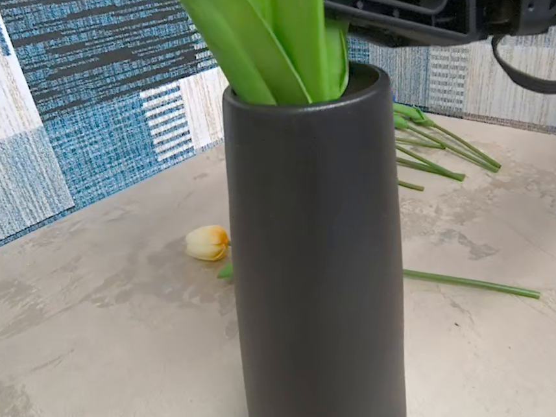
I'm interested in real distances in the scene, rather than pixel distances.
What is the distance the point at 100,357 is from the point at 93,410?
5.2cm

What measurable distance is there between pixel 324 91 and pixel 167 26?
58.1 centimetres

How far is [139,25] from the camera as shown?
0.640 metres

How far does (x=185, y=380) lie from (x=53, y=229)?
32.5cm

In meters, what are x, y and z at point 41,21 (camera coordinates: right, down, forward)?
(-0.292, -0.216, 0.555)

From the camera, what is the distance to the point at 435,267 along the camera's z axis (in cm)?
41.0

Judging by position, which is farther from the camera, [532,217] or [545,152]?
[545,152]

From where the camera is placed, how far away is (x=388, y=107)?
17.2 cm

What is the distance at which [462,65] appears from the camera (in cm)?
74.2

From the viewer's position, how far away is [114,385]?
341mm

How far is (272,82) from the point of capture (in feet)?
0.529

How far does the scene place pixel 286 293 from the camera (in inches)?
7.46

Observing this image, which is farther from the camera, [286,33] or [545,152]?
[545,152]

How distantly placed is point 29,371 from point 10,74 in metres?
0.352

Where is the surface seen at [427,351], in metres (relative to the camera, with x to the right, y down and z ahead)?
(0.115, 0.102, 0.329)

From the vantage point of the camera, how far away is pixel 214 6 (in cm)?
15.3

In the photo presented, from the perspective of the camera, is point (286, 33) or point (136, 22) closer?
point (286, 33)

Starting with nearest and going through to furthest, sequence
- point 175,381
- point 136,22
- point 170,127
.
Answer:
1. point 175,381
2. point 136,22
3. point 170,127

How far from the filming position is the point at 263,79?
0.532 feet

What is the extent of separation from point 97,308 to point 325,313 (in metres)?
0.305

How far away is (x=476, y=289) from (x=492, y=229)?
3.84 inches

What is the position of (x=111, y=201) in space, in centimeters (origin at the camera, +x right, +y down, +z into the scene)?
(-22.7, -0.9, 60.6)

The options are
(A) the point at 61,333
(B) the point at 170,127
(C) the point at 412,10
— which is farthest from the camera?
(B) the point at 170,127
